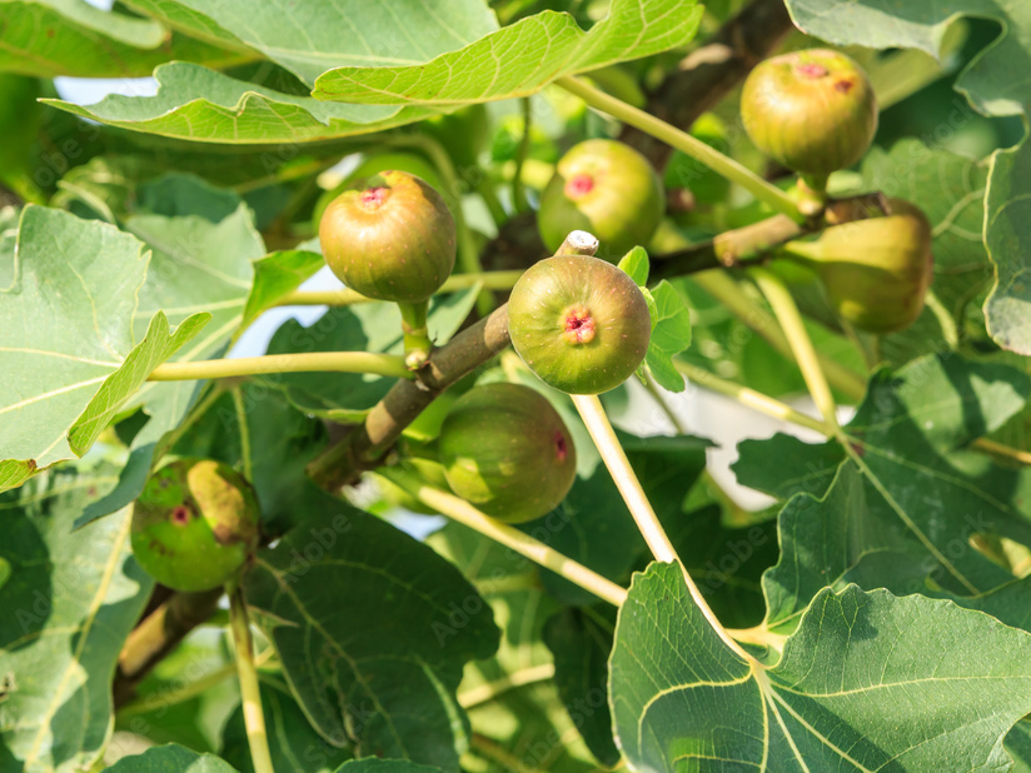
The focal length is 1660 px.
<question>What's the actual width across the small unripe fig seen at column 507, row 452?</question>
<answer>About 39 mm.</answer>
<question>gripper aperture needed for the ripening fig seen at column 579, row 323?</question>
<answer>About 36 mm.</answer>
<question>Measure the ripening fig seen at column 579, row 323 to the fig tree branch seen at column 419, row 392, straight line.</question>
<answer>About 83 mm.</answer>
